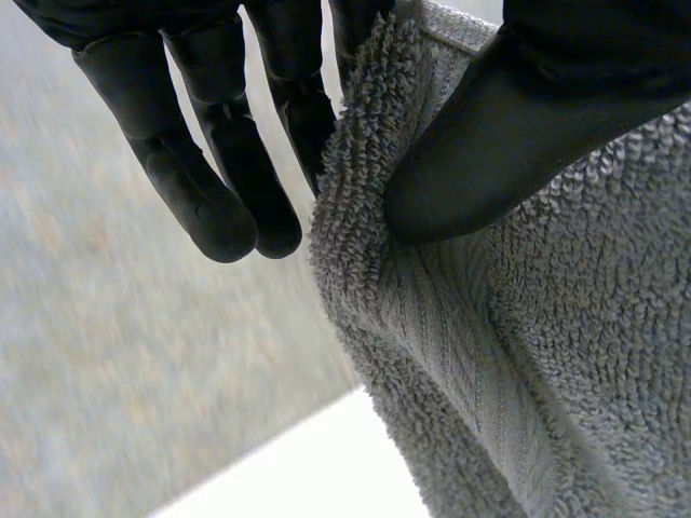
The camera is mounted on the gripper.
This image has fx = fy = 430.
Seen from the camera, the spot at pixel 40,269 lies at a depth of 577 mm.
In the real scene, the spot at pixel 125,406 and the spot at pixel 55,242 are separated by 254 mm, point to point.
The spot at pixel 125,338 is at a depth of 614 mm.
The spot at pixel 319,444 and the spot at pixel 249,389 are 140 mm apart.
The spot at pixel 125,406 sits 614 mm from the camera.
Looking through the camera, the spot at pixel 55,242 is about 583 mm away.
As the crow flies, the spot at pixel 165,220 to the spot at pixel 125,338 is 182 mm.
